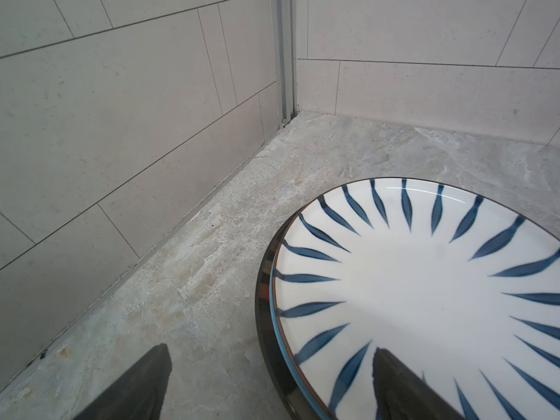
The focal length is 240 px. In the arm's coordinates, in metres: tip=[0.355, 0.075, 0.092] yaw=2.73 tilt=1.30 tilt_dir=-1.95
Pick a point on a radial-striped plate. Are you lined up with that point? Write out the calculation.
Radial-striped plate: at (439, 289)
Going straight down, the gripper lands at: (277, 399)
Error right in the image ~ 0.114 m
Error up in the image ~ 0.054 m
Image right, in the arm's axes = (cos(yaw), sin(yaw)) = (cos(2.73), sin(2.73)) = (-0.916, 0.400)
Image up, in the arm's axes = (-sin(yaw), cos(yaw)) = (-0.400, -0.916)
Move = error right * image right + error up * image up = 0.114 * (-0.916, 0.400) + 0.054 * (-0.400, -0.916) = (-0.126, -0.004) m
Target = tip + move = (0.355, 0.075) + (-0.126, -0.004) = (0.229, 0.071) m
Length of the move = sqrt((-0.126)**2 + (-0.004)**2) = 0.126 m
Lined up (within 0.02 m)? 0.126 >= 0.02, so no
